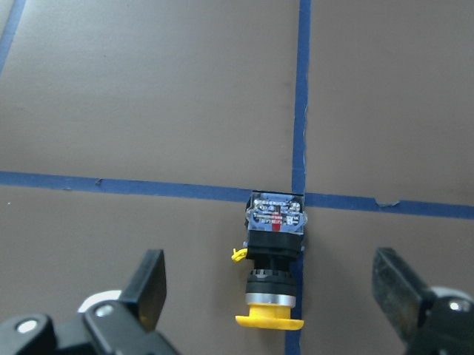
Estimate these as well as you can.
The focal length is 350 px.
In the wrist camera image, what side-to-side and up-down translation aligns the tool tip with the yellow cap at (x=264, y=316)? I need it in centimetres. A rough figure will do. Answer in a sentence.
Move the gripper 0 cm left and 4 cm down.
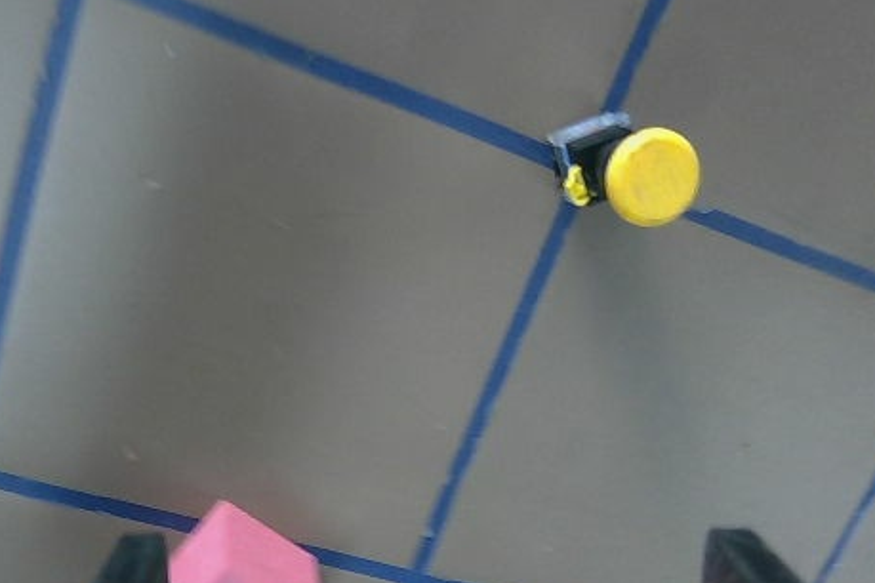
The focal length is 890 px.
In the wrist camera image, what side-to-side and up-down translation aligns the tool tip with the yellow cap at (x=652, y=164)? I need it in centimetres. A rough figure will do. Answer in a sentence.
Move the gripper 9 cm right and 6 cm up.
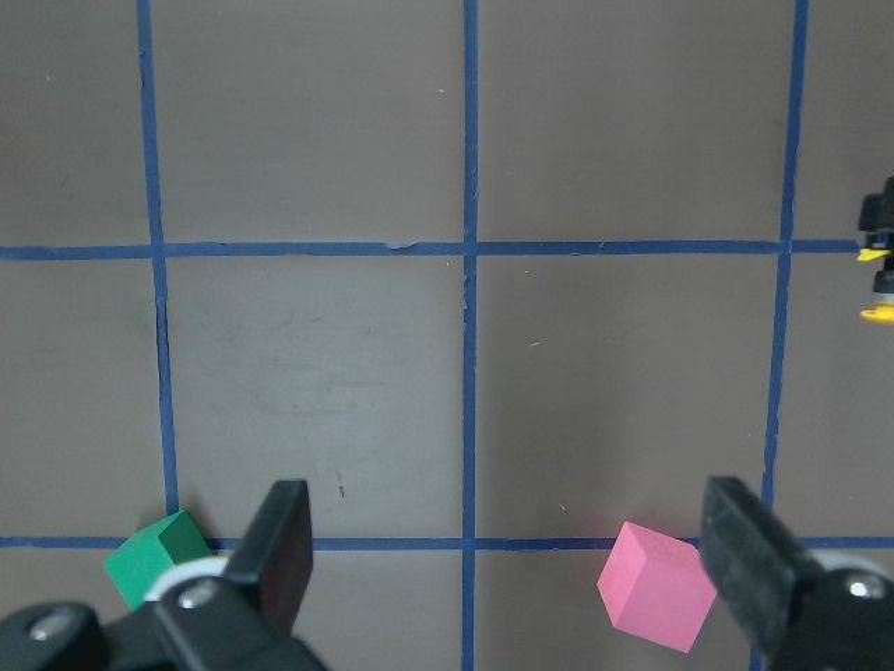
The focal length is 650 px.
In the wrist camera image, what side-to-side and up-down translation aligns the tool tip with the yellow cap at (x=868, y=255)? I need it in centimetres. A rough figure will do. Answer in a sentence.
Move the gripper 21 cm right and 4 cm up.
